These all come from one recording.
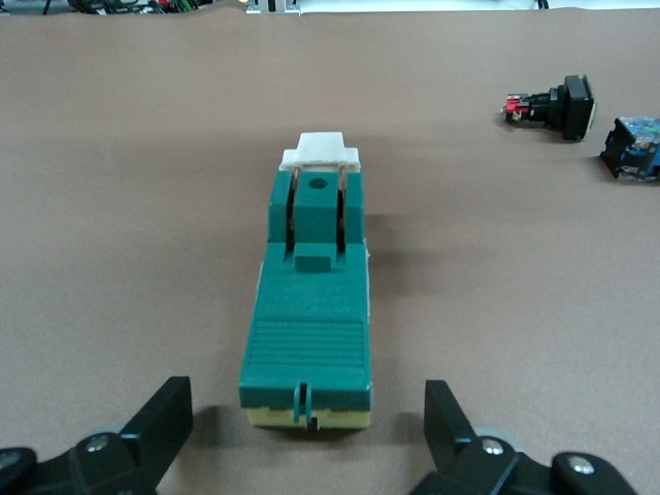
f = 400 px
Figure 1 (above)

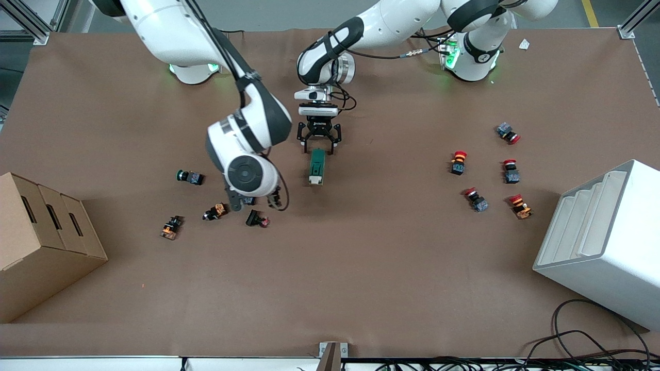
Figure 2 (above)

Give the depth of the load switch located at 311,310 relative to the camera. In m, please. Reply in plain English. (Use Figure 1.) It's roughly 0.150m from the lens.
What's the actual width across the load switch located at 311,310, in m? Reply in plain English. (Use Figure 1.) About 0.044m across.
